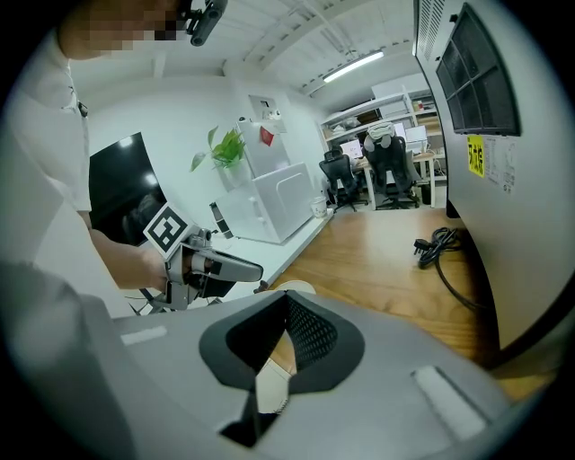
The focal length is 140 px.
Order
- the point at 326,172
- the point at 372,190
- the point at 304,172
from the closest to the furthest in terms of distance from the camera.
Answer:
the point at 304,172 < the point at 372,190 < the point at 326,172

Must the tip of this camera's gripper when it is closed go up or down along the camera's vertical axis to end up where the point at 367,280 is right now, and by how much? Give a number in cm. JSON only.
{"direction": "down", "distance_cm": 6.6}

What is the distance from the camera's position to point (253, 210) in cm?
48.6

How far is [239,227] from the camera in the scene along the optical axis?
0.67m

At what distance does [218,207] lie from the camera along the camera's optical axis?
2.420ft

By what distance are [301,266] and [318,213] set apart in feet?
0.86

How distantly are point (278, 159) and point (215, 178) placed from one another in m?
0.67

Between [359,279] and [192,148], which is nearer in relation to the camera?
[359,279]

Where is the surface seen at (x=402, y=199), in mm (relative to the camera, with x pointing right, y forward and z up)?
(1602, 1546, 395)

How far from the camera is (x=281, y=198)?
0.48 meters

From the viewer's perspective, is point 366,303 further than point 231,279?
Yes

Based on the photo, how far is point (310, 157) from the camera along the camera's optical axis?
227.5 centimetres

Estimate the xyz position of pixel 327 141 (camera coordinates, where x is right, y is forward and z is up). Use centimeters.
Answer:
(88.0, 267.7, 191.4)

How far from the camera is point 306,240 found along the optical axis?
19.26 inches

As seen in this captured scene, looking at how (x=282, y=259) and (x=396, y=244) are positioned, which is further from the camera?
(x=282, y=259)

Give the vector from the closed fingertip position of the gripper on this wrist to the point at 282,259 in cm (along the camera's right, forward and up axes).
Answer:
(-1.0, 32.0, -4.9)

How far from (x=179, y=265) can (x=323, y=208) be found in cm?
52.4

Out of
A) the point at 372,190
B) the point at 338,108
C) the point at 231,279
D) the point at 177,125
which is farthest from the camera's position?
the point at 338,108

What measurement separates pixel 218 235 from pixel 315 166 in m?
2.15

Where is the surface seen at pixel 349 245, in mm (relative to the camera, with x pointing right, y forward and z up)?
(192, 397, -57)

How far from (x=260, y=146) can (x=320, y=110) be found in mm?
2888

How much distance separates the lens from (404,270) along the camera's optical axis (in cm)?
23.8

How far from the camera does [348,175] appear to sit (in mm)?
1976

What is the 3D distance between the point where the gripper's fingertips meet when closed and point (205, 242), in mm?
177

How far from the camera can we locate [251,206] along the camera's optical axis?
472 millimetres

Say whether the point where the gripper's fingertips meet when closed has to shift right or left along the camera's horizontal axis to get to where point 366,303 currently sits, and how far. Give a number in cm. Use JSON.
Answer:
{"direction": "right", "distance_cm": 15.8}

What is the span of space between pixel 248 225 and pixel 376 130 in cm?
155.4
